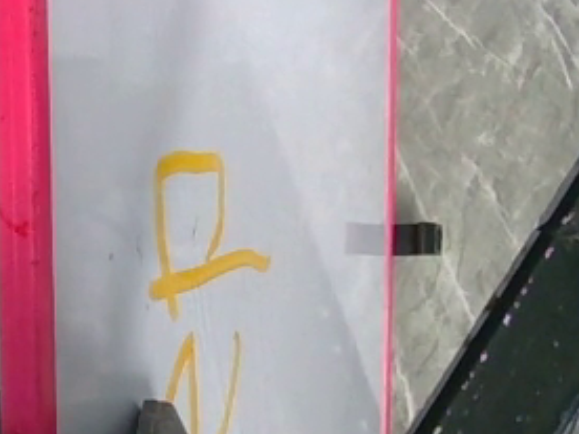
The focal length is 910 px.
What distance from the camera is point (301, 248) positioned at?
0.769ft

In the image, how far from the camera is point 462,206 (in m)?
0.424

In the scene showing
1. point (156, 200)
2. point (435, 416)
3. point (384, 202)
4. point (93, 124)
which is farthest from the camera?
point (435, 416)

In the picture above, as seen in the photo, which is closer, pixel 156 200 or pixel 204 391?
pixel 156 200

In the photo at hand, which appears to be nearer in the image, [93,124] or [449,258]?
[93,124]

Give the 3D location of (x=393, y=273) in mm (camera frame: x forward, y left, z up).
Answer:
(402, -43, -25)

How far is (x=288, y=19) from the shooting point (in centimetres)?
22.4

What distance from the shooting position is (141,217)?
14.3 centimetres

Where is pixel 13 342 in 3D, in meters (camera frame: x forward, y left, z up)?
(0.111, 0.035, -0.016)

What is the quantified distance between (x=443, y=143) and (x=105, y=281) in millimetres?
305

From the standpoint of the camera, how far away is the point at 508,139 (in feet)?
1.431

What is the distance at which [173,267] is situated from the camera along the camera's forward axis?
0.155 m

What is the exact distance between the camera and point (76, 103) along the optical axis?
0.123m

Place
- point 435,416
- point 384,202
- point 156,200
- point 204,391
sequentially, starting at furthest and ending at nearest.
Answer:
point 435,416, point 384,202, point 204,391, point 156,200

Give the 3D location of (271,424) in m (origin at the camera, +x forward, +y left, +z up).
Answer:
(0.211, 0.004, -0.049)

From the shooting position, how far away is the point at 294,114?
0.227 metres

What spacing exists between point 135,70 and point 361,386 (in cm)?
19.5

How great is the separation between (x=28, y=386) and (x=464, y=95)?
13.34 inches

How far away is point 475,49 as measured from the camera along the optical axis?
1.400 feet

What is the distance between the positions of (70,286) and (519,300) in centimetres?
34.4

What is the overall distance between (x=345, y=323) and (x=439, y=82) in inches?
6.51

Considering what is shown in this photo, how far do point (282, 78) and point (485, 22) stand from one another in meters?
0.233
